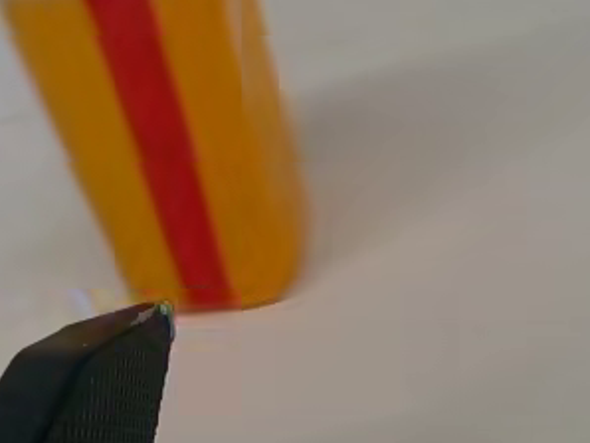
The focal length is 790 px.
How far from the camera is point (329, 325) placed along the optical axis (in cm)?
16.8

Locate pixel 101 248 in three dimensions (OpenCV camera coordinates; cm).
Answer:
(-4.7, 0.7, 19.9)

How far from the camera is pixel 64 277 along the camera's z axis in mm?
193

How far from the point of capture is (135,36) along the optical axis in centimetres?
14.4

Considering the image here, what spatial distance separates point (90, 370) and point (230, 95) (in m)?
0.086

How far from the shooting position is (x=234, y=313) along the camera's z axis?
17.7 cm

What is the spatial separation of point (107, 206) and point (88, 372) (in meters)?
0.094

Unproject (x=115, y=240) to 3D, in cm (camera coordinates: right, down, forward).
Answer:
(-3.8, 0.4, 17.1)

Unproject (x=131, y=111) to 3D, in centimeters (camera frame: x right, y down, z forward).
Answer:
(-3.0, -2.1, 15.2)

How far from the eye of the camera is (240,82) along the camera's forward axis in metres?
0.153

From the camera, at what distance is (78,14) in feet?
0.469

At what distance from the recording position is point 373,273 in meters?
0.179

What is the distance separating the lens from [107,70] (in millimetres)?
148

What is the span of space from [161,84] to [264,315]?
56 millimetres

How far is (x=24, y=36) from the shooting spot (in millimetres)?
148
